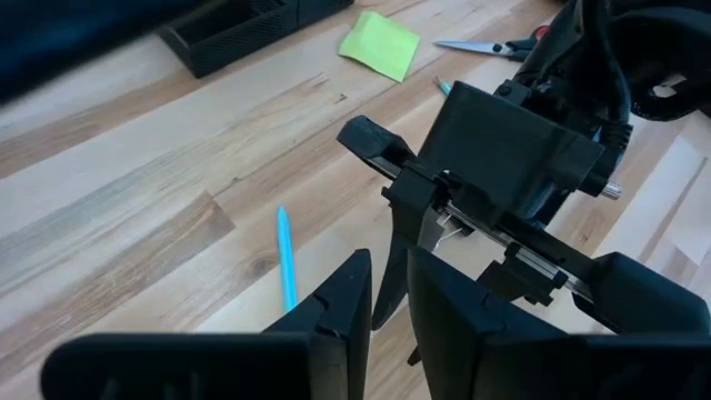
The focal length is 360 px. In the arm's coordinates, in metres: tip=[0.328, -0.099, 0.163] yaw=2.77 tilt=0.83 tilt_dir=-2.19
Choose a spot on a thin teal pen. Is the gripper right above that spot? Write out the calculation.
Thin teal pen: at (282, 218)
Going straight down, the gripper lands at: (310, 330)
Gap right in the picture ≈ -0.028 m
Gap up in the picture ≈ 0.086 m
Picture right, in the arm's axes = (cos(yaw), sin(yaw)) = (cos(2.77), sin(2.77)) = (-0.932, 0.363)
Picture up, in the arm's axes = (-sin(yaw), cos(yaw)) = (-0.363, -0.932)
Move = gap right * picture right + gap up * picture up = -0.028 * (-0.932, 0.363) + 0.086 * (-0.363, -0.932) = (-0.005, -0.090) m
Goal = tip + move = (0.328, -0.099) + (-0.005, -0.090) = (0.323, -0.189) m
Length of the move = sqrt((-0.005)^2 + (-0.090)^2) = 0.090 m
Lined up (within 0.02 m)? 0.090 >= 0.02, so no
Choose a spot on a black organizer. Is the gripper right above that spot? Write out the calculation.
Black organizer: at (208, 45)
Going straight down, the gripper lands at: (310, 330)
Gap right in the picture ≈ -0.108 m
Gap up in the picture ≈ 0.231 m
Picture right, in the arm's axes = (cos(yaw), sin(yaw)) = (cos(2.77), sin(2.77)) = (-0.932, 0.363)
Picture up, in the arm's axes = (-sin(yaw), cos(yaw)) = (-0.363, -0.932)
Move = gap right * picture right + gap up * picture up = -0.108 * (-0.932, 0.363) + 0.231 * (-0.363, -0.932) = (0.017, -0.254) m
Goal = tip + move = (0.328, -0.099) + (0.017, -0.254) = (0.345, -0.353) m
Length of the move = sqrt(0.017^2 + (-0.254)^2) = 0.255 m
Lined up (within 0.02 m)? 0.255 >= 0.02, so no
